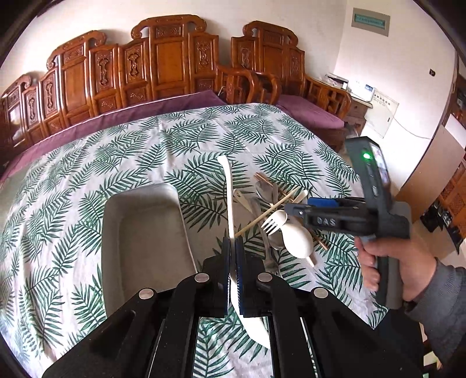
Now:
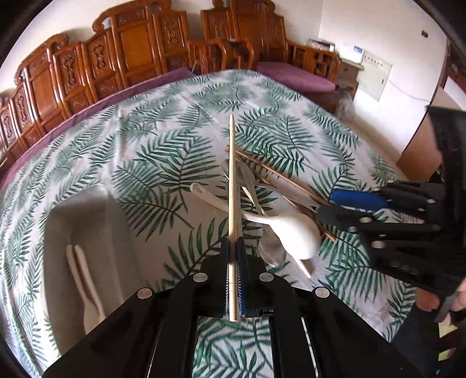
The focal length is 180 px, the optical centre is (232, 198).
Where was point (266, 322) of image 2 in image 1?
hidden
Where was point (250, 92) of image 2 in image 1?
[274, 128]
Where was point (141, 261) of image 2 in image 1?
[194, 246]
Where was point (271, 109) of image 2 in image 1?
[290, 145]
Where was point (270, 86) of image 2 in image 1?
[289, 124]
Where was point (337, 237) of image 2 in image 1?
[333, 243]
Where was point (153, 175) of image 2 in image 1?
[202, 185]
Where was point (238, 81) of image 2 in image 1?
[264, 116]
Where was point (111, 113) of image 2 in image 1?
[152, 124]
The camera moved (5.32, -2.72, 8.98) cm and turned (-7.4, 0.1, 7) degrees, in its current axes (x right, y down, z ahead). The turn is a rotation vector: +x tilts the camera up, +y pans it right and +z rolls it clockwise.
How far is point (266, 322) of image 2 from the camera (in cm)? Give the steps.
In image 1: hidden, so can't triangulate
Depth ≈ 14.6 cm
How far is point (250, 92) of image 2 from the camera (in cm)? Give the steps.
In image 1: (274, 128)
Lens distortion: too large to triangulate
Depth ≈ 42.7 cm
